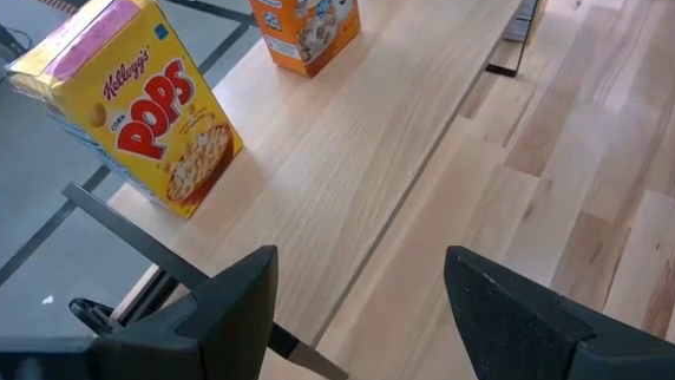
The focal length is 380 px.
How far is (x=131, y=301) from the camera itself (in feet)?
1.25

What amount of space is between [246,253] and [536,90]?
1.301 feet

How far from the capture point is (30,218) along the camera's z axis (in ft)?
5.42

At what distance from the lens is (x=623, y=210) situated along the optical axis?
36.6 cm

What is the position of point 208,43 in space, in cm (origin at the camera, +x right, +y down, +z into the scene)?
(-71.1, -80.7, 209.8)

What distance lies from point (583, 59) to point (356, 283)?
1.273 feet

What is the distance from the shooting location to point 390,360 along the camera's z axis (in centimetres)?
33.3

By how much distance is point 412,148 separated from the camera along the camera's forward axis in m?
0.27

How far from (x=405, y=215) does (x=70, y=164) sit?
6.338ft

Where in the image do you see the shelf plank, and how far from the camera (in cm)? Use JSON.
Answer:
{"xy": [341, 171], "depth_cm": 26.5}

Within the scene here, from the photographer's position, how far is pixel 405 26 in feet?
1.09

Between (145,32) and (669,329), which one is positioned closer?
(145,32)

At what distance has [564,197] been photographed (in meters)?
0.38

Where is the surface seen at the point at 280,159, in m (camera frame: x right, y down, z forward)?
(-0.042, -0.022, 0.280)

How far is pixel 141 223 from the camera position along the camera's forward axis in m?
0.27

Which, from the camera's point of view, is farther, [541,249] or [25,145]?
[25,145]

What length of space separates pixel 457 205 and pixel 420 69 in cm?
15.9

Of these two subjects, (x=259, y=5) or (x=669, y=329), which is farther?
(x=669, y=329)
